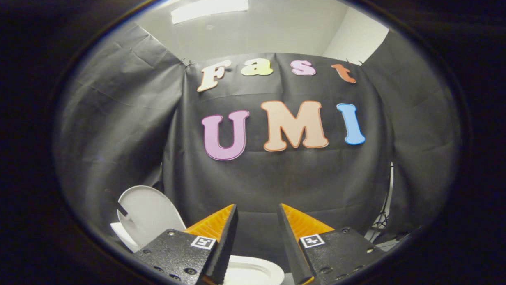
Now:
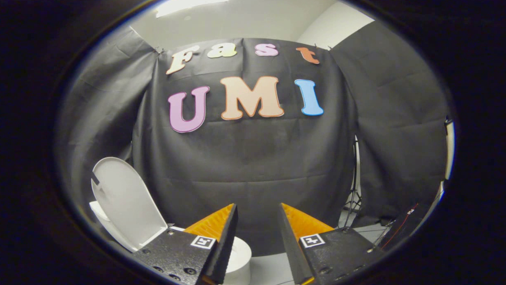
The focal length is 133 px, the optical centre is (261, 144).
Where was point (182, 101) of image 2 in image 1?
[219, 125]
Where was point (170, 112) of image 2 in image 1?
[204, 136]
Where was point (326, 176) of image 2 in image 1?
[362, 205]
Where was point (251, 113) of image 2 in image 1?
[295, 144]
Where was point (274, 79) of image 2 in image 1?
[317, 105]
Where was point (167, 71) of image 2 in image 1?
[198, 88]
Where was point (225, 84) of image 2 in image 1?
[266, 109]
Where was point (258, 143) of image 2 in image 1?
[303, 175]
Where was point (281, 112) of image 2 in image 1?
[325, 143]
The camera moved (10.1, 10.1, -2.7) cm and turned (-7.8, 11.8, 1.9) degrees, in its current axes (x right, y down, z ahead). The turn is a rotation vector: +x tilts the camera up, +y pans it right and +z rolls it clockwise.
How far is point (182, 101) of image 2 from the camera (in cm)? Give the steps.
In image 1: (219, 125)
Lens distortion: too large to triangulate
Depth by eye ≈ 76.7 cm
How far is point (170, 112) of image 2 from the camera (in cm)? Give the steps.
In image 1: (204, 136)
Lens distortion: too large to triangulate
Depth by eye ≈ 74.4 cm
